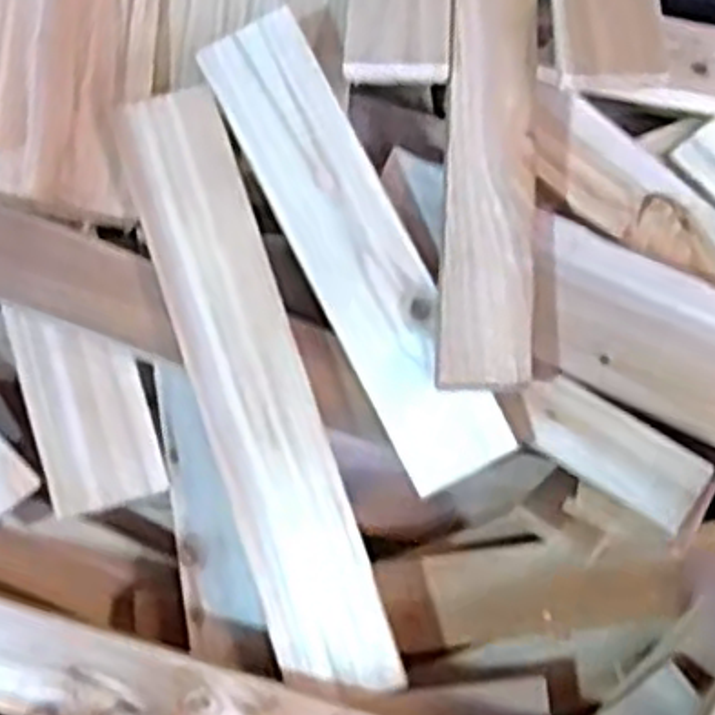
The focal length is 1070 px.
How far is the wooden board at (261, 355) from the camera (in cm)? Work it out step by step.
Edges: (161, 96), (346, 690)
Real span ≈ 33.3 cm
Apparent span = √((346 - 161)² + (690 - 96)²) = 622 px
Distance = focal length × real span / apparent span = 1070 × 33.3 / 622 = 57.3 cm
